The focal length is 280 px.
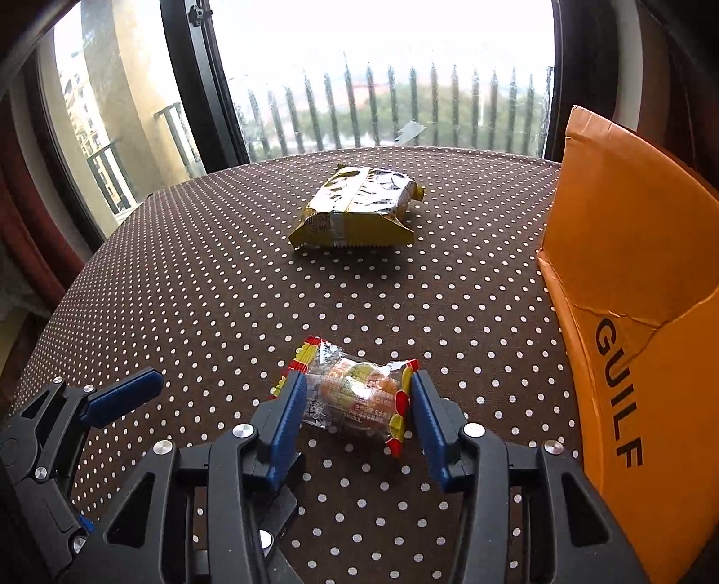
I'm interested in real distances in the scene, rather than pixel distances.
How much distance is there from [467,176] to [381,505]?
305 mm

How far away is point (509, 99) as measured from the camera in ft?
1.250

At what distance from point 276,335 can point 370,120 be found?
52.8 centimetres

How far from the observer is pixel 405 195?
0.186m

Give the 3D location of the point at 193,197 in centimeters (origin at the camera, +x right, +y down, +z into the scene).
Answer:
(-24.4, -16.2, 32.9)

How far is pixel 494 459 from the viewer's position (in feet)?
0.201

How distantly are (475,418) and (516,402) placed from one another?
2.3cm

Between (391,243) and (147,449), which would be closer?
(147,449)

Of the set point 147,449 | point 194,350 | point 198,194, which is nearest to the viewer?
point 147,449

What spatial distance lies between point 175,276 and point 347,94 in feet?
1.598

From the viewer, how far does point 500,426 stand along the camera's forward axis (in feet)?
0.349

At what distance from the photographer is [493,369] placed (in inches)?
4.94

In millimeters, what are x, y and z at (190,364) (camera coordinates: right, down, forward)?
(-105, 34, 147)

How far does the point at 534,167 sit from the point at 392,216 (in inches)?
11.05

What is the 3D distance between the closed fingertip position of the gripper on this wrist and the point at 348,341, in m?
0.027

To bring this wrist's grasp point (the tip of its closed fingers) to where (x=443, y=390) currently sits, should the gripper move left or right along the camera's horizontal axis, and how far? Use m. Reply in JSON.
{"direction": "right", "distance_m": 0.038}

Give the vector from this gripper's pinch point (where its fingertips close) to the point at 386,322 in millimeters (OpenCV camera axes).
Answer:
(14, -29, 23)

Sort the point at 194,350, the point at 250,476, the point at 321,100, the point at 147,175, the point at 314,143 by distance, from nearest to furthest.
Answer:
the point at 250,476 → the point at 194,350 → the point at 321,100 → the point at 314,143 → the point at 147,175

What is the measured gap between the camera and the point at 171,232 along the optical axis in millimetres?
268

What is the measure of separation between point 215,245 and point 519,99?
61.1cm

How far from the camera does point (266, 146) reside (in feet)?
1.772

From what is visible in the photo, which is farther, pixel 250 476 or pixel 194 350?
pixel 194 350

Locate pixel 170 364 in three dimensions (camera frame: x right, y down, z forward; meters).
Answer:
(-0.124, 0.036, 0.148)

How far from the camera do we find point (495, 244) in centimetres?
18.6

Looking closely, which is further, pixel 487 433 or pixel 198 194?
pixel 198 194

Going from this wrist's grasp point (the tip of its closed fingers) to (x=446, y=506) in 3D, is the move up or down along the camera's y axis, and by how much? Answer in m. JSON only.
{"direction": "down", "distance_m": 0.044}

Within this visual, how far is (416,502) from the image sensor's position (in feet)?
0.300
